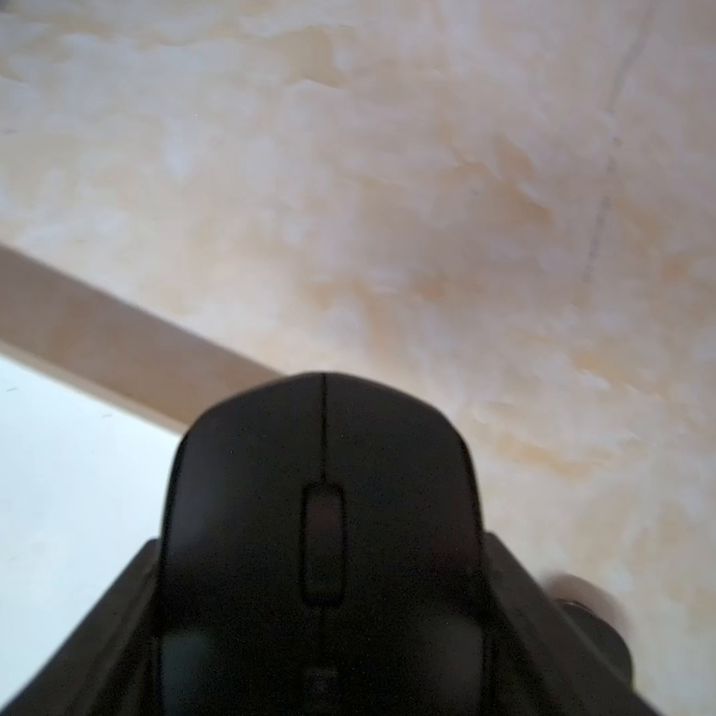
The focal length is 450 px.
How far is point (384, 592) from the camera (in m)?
0.068
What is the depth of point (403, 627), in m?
0.067
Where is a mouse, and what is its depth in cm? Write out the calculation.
Pixel: (322, 600)
Endpoints: (160, 549), (482, 549)
Size in the image = 482 − 160 = 322 px
Physical size ≈ 5.2 cm
Depth = focal length × physical size / size in the image = 450 × 5.2 / 322 = 7.3 cm
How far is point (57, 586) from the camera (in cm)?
21.1
